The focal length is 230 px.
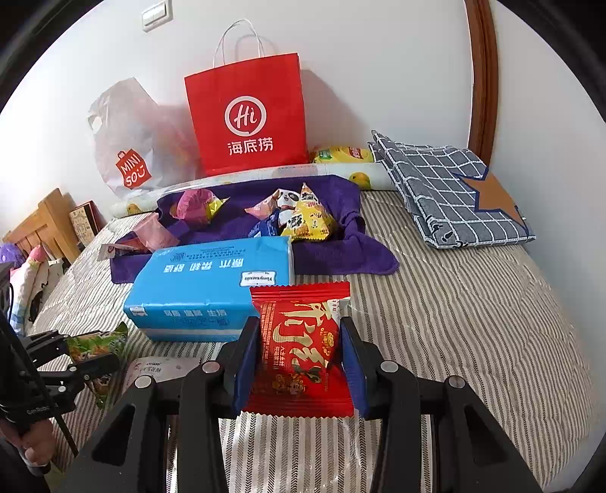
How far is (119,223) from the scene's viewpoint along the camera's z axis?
0.43 m

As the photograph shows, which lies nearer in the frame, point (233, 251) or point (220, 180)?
point (233, 251)

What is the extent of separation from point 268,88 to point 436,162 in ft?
1.19

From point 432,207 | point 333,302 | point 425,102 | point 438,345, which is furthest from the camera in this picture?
point 425,102

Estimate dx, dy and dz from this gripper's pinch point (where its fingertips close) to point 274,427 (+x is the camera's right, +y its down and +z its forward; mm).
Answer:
(-19, 83, 10)

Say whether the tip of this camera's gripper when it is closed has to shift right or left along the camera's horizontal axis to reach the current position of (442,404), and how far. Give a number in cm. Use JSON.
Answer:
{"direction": "right", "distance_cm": 4.8}

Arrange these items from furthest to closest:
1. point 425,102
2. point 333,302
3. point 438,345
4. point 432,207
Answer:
1. point 425,102
2. point 432,207
3. point 438,345
4. point 333,302

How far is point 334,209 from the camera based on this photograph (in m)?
0.34

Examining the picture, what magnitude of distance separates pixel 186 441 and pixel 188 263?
173 millimetres

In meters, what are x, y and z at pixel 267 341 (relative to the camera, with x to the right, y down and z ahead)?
(-0.014, 0.036, 0.103)

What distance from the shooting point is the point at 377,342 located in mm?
189

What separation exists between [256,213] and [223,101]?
0.26m

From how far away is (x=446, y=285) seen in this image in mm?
227

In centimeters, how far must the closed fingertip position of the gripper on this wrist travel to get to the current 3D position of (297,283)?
12.4

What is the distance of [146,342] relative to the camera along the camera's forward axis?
0.20 meters

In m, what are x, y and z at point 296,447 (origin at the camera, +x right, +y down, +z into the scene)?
(-0.001, 0.130, 0.127)

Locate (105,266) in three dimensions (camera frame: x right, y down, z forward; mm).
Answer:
(-345, 5, 312)

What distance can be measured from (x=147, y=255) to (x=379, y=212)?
348mm

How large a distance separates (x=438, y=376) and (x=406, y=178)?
0.927ft

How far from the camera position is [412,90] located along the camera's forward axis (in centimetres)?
39.2

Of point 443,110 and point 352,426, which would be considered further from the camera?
point 443,110

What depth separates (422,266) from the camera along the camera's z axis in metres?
0.25

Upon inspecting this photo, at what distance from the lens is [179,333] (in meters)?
0.19

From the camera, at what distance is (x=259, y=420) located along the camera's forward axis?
14.4cm

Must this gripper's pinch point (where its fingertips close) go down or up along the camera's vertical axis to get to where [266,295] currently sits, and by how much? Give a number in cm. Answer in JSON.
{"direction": "up", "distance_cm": 1.9}

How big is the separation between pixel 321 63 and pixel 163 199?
1.464 ft

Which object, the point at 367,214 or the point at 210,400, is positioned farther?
the point at 367,214
